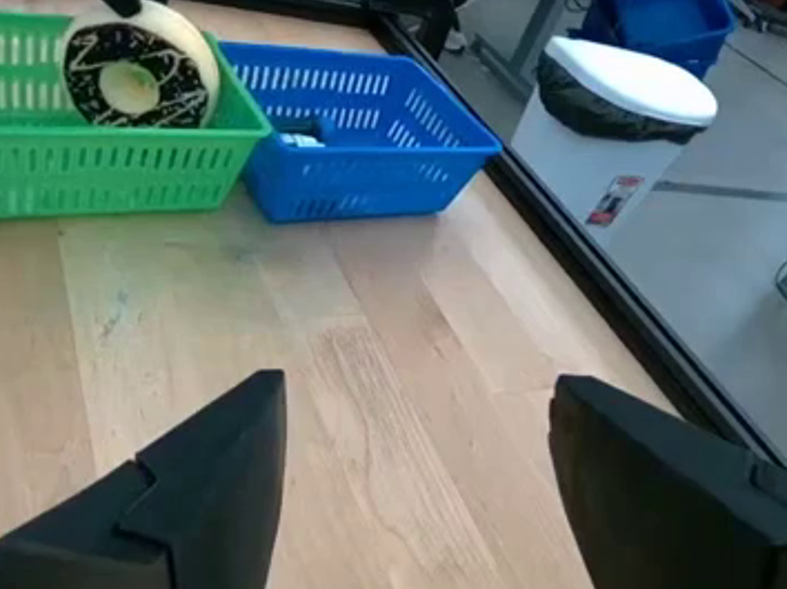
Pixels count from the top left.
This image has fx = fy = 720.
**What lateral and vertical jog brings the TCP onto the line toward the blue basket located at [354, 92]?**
left 0.6 centimeters, up 0.2 centimeters

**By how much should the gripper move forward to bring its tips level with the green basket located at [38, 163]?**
21.9 centimeters

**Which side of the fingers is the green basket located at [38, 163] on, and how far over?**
left 14.8 centimeters

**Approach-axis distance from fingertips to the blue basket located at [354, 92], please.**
39.5 centimeters

